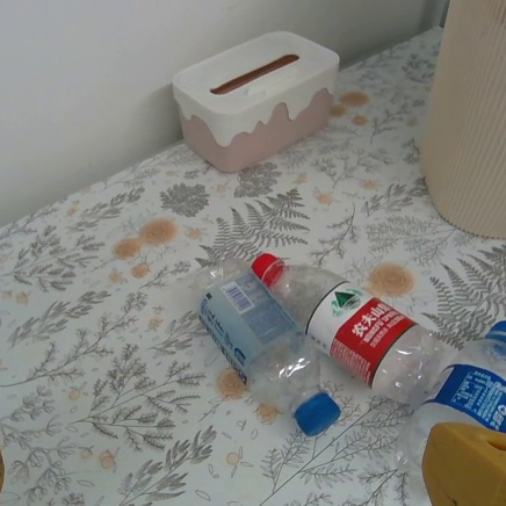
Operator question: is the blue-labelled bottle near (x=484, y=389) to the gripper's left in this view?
no
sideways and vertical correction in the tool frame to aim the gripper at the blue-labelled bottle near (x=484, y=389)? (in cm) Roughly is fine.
It's 19 cm right and 13 cm down in the gripper's frame.
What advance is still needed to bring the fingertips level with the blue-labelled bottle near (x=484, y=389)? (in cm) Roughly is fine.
18 cm ahead.
